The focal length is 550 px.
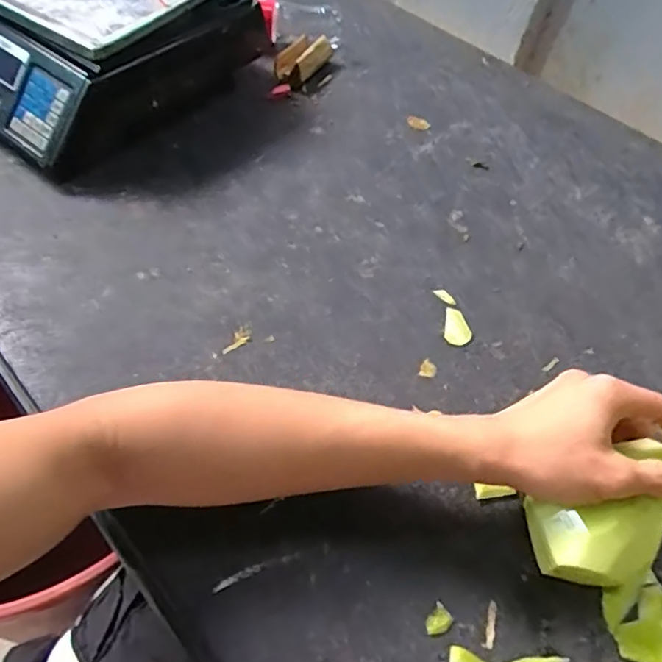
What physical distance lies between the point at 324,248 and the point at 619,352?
0.927 ft

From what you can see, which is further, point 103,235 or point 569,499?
point 103,235

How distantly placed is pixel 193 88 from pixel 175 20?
7.1 cm

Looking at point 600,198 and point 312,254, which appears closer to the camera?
point 312,254

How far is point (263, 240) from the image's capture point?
532 millimetres

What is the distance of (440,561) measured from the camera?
1.246 ft

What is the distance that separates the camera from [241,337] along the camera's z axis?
460 millimetres

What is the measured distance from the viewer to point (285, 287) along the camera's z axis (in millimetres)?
502

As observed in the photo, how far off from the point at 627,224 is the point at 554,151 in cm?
13.1

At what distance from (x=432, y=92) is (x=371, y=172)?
0.188 m

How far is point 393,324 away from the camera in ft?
1.598

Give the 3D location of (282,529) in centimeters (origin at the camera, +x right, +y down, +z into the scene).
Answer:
(-3.3, 13.2, 38.0)

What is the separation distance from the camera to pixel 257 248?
526mm

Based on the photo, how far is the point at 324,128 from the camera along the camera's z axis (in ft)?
2.119

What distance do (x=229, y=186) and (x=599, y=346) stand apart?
15.18 inches

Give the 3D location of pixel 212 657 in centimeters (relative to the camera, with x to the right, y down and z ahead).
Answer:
(-6.9, 18.9, 33.5)

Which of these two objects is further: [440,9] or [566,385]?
[440,9]

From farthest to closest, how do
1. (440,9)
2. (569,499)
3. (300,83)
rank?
(440,9) > (300,83) > (569,499)

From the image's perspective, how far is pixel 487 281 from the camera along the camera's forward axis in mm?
532

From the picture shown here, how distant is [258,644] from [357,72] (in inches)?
25.93

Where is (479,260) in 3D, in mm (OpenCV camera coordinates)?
(147, -72, 547)

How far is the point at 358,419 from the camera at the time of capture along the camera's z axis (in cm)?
33.5

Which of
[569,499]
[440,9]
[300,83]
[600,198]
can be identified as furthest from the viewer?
[440,9]
